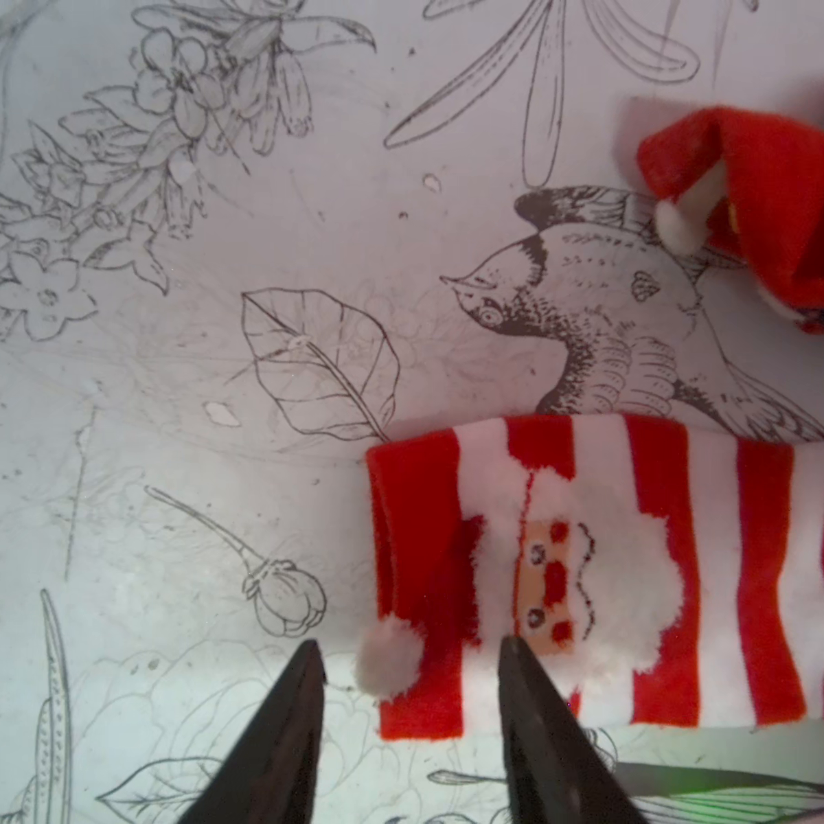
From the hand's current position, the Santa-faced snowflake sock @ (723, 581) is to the right.
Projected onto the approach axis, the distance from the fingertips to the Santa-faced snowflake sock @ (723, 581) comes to 32 mm.
